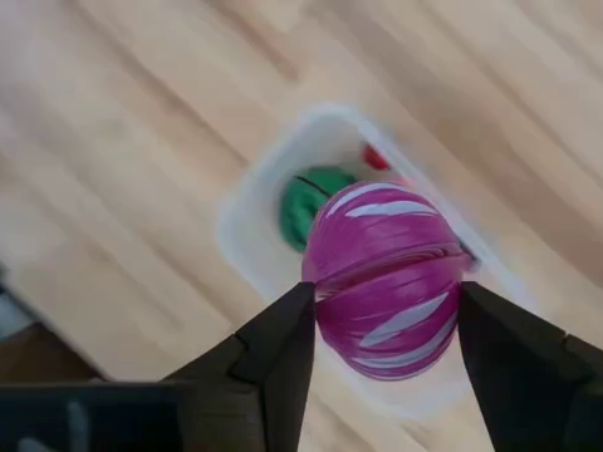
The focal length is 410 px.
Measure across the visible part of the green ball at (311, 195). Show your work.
Physical size ≈ 5.8 cm
Edge pixels: (282, 234), (333, 167)
Size in the image = √((333 - 282)² + (234 - 167)²) = 84 px
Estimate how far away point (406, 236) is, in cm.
10.2
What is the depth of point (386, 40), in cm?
26.0
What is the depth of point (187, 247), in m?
0.366
